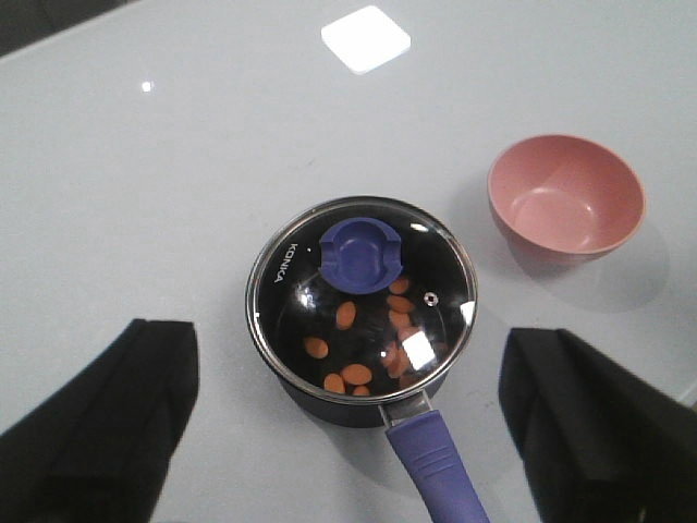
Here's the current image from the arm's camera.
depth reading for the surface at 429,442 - 33.8 centimetres
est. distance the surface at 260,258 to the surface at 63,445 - 34.1 centimetres
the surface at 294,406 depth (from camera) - 43.7 centimetres
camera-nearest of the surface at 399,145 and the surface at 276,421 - The surface at 276,421
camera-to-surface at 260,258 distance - 41.4 centimetres
